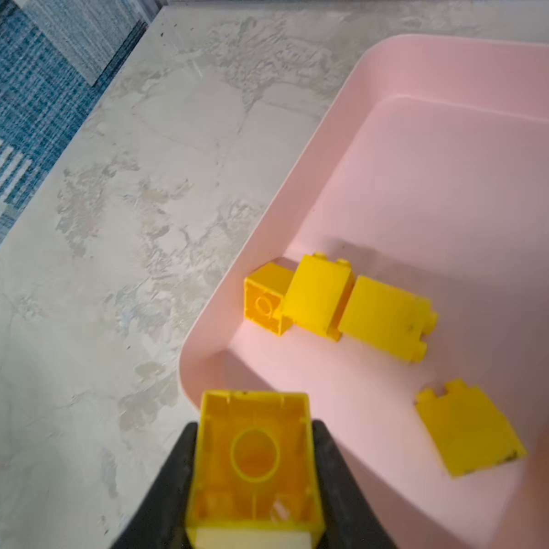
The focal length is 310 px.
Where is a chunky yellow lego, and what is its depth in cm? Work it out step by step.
Position in the image: (472, 433)
Edges: (435, 443), (499, 411)
Span in the image = √((499 − 435)² + (443 − 411)²) = 72 px
Real span ≈ 3.1 cm
Distance from the camera = focal length × real span ÷ span in the image = 310 × 3.1 ÷ 72 = 13.3 cm
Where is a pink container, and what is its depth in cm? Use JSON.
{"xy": [493, 174], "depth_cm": 19.7}
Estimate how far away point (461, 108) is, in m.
0.220
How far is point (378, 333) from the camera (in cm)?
16.1
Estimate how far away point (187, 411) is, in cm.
22.6
